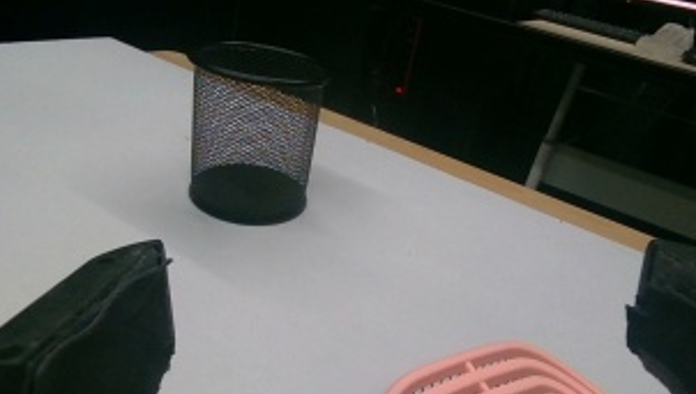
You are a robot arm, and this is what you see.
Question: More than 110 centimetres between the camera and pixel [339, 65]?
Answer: Yes.

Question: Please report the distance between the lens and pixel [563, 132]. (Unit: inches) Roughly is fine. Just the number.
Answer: 67

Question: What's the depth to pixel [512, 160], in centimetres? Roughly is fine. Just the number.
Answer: 178

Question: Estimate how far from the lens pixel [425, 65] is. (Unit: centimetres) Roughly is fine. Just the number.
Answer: 189

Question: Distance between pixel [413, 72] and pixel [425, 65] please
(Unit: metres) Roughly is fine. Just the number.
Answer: 0.05

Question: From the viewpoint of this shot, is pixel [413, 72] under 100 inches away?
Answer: Yes.

